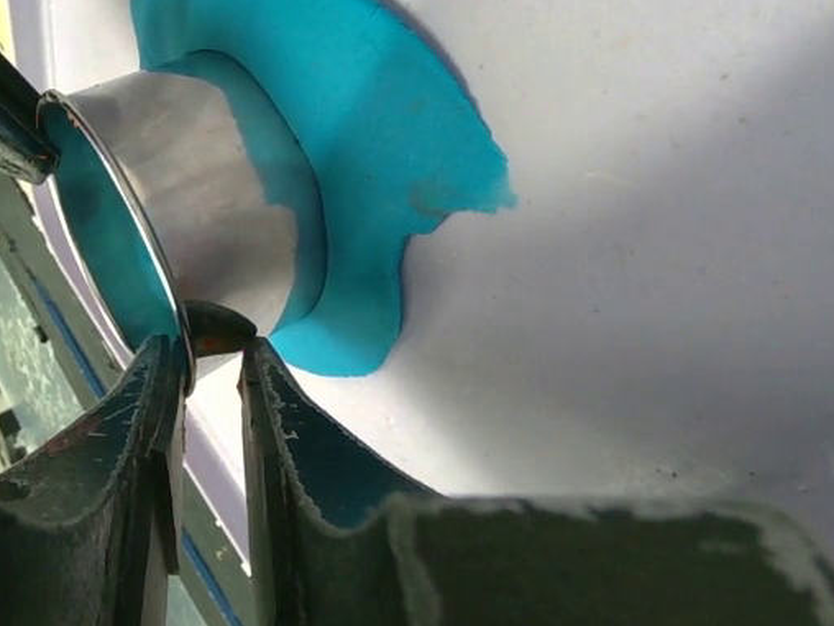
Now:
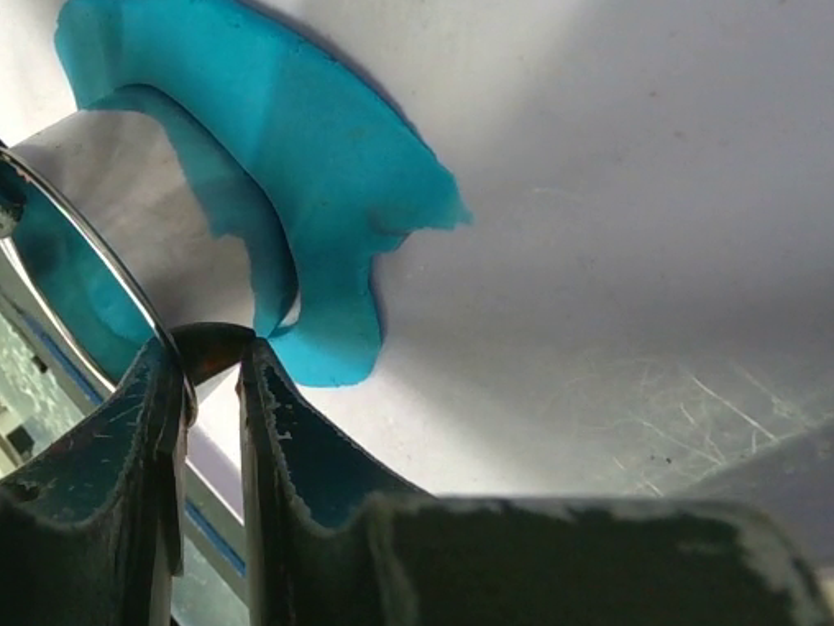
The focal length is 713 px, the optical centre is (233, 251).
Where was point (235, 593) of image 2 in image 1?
[195, 609]
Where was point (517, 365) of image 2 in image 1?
[536, 362]
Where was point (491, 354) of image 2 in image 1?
[511, 348]
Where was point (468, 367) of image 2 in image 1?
[485, 362]
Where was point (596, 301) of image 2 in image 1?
[628, 293]
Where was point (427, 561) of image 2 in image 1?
on the gripper
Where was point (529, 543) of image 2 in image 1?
on the gripper
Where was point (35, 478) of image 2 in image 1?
on the gripper
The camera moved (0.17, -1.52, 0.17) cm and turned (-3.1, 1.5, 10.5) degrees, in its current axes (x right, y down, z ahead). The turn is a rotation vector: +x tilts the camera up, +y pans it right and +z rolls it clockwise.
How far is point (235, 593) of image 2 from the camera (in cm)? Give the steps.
In image 1: (195, 609)
Lens distortion: small
With the camera's turn undone = (195, 609) rotated by (3.1, -1.5, -10.5) degrees = (238, 565)
Parallax in y = 565 - 593 = -28 px
Pixels from centre = 565 - 251 = 314 px
Depth = (focal length * move down - pixels from centre * move ahead) / parallax = (713 * (-1.52) - 314 * 0.17) / (-28) = (-1083.76 - 53.38) / (-28) = -1137.14 / (-28) = 40.6 cm
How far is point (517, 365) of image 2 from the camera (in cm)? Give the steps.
In image 1: (536, 362)
Lens distortion: small
With the camera's turn undone = (536, 362) rotated by (3.1, -1.5, -10.5) degrees = (524, 268)
Parallax in y = 268 - 365 = -97 px
Pixels from centre = 268 - 251 = 17 px
Depth = (focal length * move down - pixels from centre * move ahead) / parallax = (713 * (-1.52) - 17 * 0.17) / (-97) = (-1083.76 - 2.89) / (-97) = -1086.65 / (-97) = 11.2 cm
